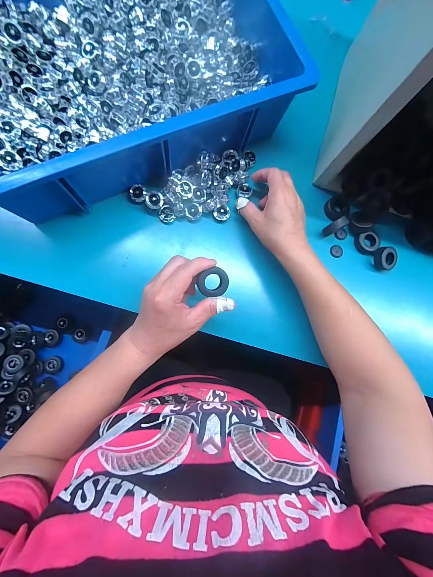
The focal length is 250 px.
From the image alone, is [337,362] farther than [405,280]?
No

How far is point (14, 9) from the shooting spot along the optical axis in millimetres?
333

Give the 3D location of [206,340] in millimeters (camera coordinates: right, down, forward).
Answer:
(-23, 116, 546)

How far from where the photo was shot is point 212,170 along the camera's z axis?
37.1 centimetres

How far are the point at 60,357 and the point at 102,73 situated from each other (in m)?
0.535

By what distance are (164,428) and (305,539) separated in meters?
0.141

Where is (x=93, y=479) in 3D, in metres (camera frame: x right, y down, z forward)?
(-0.100, 0.155, 0.200)

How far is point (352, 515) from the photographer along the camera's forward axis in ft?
0.640

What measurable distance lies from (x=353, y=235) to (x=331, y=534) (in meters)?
0.380

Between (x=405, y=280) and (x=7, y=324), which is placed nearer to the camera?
(x=405, y=280)

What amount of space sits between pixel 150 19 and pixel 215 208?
0.977 ft

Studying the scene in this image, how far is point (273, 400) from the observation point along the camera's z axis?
1.691ft

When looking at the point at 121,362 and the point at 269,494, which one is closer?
the point at 269,494

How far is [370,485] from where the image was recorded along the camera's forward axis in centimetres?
23.2

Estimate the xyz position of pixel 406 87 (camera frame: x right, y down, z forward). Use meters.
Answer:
(0.194, -0.205, 0.250)

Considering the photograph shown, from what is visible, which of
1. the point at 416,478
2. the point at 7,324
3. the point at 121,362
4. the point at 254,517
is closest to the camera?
the point at 254,517

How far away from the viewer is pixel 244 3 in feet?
1.228

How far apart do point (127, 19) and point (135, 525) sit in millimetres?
588

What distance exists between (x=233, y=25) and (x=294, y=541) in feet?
2.088

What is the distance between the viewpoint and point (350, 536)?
0.179m

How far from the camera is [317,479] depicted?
0.225 metres

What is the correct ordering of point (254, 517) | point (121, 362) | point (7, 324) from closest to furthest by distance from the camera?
1. point (254, 517)
2. point (121, 362)
3. point (7, 324)

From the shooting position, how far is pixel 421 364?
0.398m
